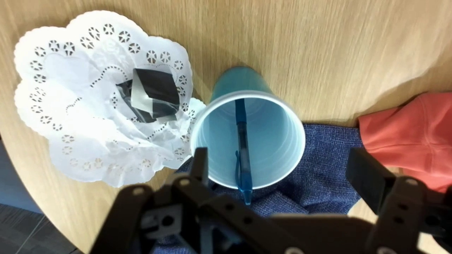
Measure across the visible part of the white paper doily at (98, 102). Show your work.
Real size ≈ 20.6 cm
Edge pixels: (27, 125), (192, 73)
Size in pixels = √((192 - 27)² + (125 - 73)²) = 173 px
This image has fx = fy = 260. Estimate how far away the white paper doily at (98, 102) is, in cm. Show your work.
Distance from the camera = focal length · real size / size in pixels = 260 · 20.6 / 173 = 31.0 cm
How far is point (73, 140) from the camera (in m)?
0.322
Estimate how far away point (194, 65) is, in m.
0.309
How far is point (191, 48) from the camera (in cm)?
29.9
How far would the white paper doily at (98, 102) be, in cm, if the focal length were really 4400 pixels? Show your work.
Distance from the camera = focal length · real size / size in pixels = 4400 · 20.6 / 173 = 523.9 cm
